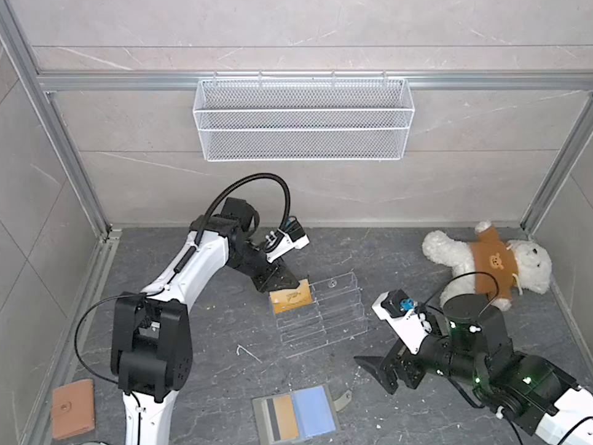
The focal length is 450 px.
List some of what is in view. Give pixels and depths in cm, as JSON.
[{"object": "clear acrylic organizer", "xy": [337, 311], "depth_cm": 101.9}, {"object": "brown leather pouch", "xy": [74, 402], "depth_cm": 89.5}, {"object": "white wire mesh basket", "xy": [251, 125], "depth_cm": 90.0}]
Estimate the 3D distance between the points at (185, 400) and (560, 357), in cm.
81.4
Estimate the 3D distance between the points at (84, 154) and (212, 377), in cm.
63.1
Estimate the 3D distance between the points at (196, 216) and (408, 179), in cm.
58.5
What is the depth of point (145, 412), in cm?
60.5
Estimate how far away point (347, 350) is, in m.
0.99
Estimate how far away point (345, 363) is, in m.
0.97
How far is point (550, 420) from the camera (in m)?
0.50
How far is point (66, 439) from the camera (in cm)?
87.0
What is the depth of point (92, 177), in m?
1.14
